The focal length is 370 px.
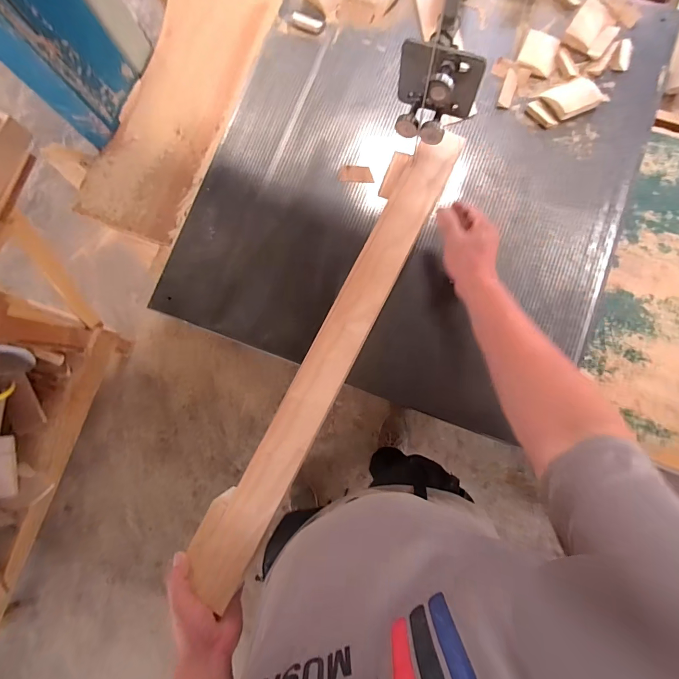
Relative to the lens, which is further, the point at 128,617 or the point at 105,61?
the point at 128,617

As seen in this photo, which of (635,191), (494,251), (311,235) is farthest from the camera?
(635,191)

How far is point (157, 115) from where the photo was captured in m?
0.657

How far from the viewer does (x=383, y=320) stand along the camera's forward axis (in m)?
0.569

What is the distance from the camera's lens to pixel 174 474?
143.3cm

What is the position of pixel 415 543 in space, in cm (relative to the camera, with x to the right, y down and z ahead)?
(7.2, 19.2, 35.1)

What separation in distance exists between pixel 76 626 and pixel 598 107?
7.106 ft

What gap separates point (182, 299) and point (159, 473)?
1103mm

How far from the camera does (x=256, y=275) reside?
1.936 ft

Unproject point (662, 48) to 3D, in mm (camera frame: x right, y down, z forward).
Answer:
(533, -480, 616)

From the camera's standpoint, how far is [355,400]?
145.4 centimetres

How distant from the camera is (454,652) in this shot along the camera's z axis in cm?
21.8

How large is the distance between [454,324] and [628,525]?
1.125ft

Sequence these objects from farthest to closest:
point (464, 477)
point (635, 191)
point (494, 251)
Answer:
1. point (464, 477)
2. point (635, 191)
3. point (494, 251)

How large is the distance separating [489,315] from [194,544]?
0.475 meters

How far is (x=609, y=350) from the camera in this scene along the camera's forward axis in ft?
2.174

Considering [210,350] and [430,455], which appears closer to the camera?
[430,455]

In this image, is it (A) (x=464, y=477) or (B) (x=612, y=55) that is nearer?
(B) (x=612, y=55)

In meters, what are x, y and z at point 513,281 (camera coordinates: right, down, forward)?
(0.269, -0.090, 0.575)

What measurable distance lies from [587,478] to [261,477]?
368mm

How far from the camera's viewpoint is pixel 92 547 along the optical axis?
4.619 feet

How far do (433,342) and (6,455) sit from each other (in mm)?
1389

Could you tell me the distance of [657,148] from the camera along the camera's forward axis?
718 millimetres
